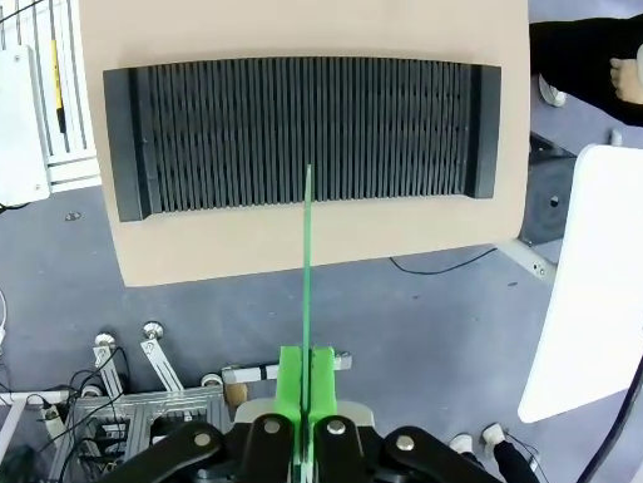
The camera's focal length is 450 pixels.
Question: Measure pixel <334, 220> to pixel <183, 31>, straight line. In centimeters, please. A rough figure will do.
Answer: 31

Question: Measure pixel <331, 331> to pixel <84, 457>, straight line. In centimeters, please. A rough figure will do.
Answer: 108

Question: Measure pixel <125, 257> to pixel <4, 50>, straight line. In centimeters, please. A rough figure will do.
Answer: 39

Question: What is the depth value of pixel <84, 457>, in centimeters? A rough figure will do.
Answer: 136

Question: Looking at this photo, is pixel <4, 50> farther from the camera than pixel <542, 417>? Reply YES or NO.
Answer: NO

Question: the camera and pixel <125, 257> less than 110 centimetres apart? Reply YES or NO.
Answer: YES

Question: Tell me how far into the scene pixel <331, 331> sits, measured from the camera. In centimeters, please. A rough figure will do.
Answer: 174

